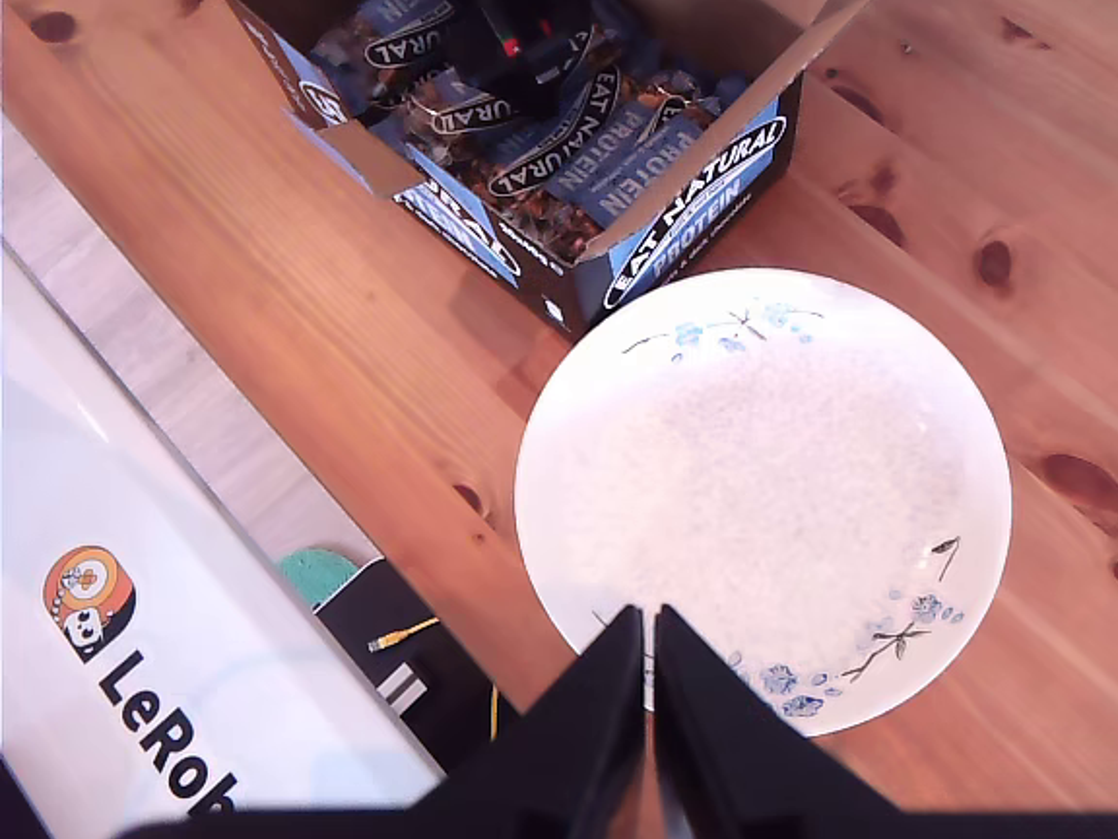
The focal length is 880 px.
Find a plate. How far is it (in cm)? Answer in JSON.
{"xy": [761, 453], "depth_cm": 38.3}
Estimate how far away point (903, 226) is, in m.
0.426
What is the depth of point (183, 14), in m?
0.512
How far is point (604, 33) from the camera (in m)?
0.453
